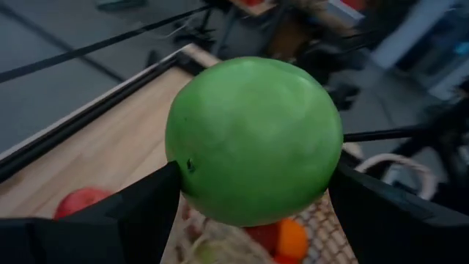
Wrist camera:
### Is the breadth of the green toy fruit at (254, 127) smaller than 0.1m?
yes

### Camera-to-green toy fruit at (254, 127) range (metres)? No need to be exact. Tell me briefly.
Somewhere near 0.09m.

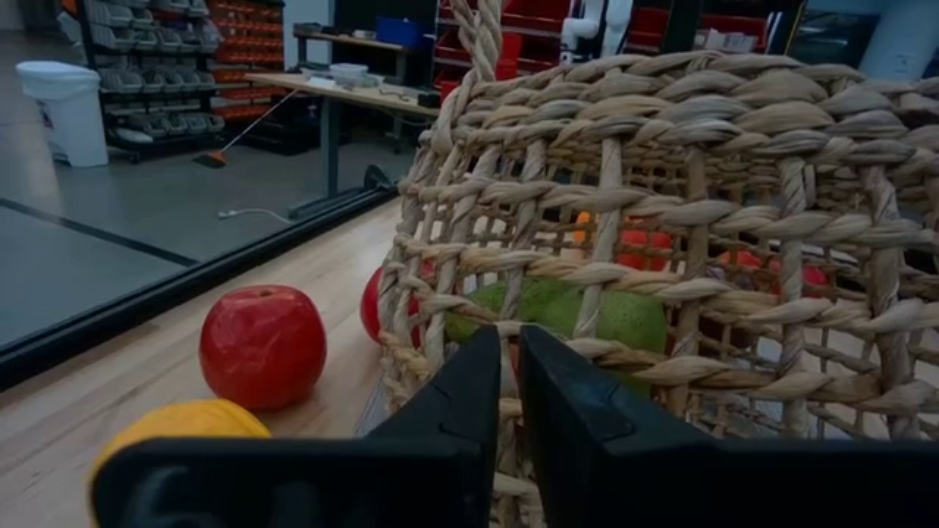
### Is the breadth of the red apple at (261, 342) smaller than 0.1m?
yes

### Camera-to-basket at (773, 140) range (metres)? No need to be exact. Tell me briefly.
Somewhere near 0.10m.

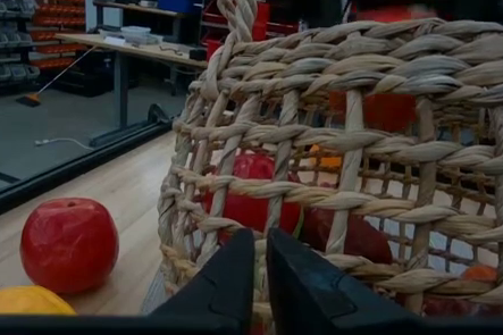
### Is the breadth of the glossy red tomato at (68, 243) smaller than 0.048m?
no

### Camera-to-glossy red tomato at (68, 243) range (metres)? No need to be exact. Tell me briefly.
Somewhere near 0.30m.

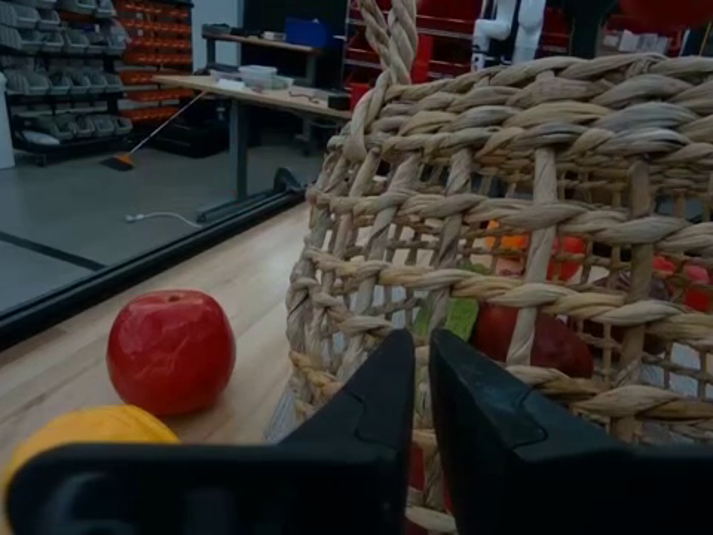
### Camera-to-red apple at (170, 349) range (metres)? No need to be exact. Tell me briefly.
Somewhere near 0.30m.

